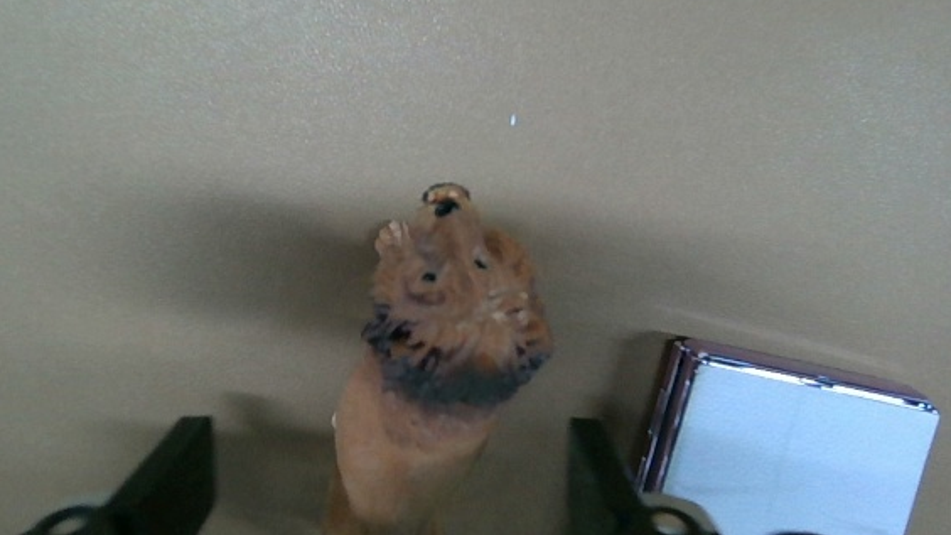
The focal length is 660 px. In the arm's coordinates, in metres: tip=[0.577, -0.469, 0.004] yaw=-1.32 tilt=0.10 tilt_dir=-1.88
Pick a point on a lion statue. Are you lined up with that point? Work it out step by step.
Lion statue: pixel (437, 370)
Where the gripper would land: (392, 438)
Offset right in the image: about 0.007 m
Offset up in the image: about 0.037 m
Image right, in the arm's axes = (cos(yaw), sin(yaw)) = (cos(-1.32), sin(-1.32)) = (0.248, -0.969)
Image up, in the arm's axes = (-sin(yaw), cos(yaw)) = (0.969, 0.248)
Move = offset right * image right + offset up * image up = 0.007 * (0.248, -0.969) + 0.037 * (0.969, 0.248) = (0.038, 0.002) m
Target = tip + move = (0.577, -0.469) + (0.038, 0.002) = (0.615, -0.467) m
Distance to move = sqrt(0.038^2 + 0.002^2) = 0.038 m
Lined up (within 0.02 m)? 0.038 >= 0.02, so no
